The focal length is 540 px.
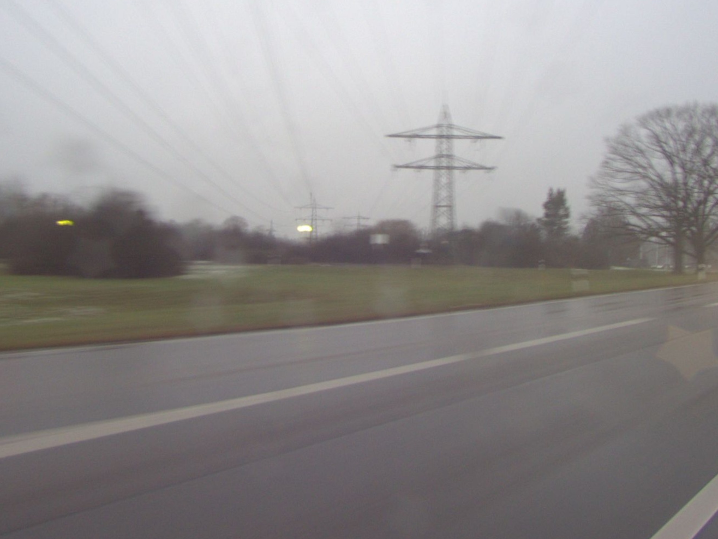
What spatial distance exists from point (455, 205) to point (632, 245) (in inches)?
947

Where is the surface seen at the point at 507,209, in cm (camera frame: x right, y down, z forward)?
(520, -203, 1946)

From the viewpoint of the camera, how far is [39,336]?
10.0 meters

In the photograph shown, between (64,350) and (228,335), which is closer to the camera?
(64,350)

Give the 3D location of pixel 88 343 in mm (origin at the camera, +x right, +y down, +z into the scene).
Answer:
(-4872, 1274, 9463)

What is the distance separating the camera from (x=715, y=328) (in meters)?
11.7

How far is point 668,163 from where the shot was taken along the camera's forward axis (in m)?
58.5

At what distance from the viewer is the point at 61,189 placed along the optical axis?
40.2 meters

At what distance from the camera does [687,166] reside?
52.5 metres

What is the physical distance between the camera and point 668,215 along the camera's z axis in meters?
49.6

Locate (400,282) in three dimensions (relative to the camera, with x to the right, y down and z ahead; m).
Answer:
(2.84, 0.89, 38.59)

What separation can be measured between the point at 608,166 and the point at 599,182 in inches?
60.3

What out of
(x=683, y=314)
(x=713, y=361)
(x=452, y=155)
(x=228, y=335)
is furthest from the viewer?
(x=452, y=155)

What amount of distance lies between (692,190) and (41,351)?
5722 cm

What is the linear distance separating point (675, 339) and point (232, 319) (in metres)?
9.23

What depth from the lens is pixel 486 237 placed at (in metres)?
73.6

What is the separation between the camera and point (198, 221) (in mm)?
67340

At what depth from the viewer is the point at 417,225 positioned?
73236mm

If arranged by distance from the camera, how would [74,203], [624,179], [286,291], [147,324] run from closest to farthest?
1. [147,324]
2. [286,291]
3. [74,203]
4. [624,179]

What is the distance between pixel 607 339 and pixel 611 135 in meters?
50.2

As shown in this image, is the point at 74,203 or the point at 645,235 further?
the point at 645,235

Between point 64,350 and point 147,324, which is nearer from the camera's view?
point 64,350

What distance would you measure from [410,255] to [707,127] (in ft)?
116
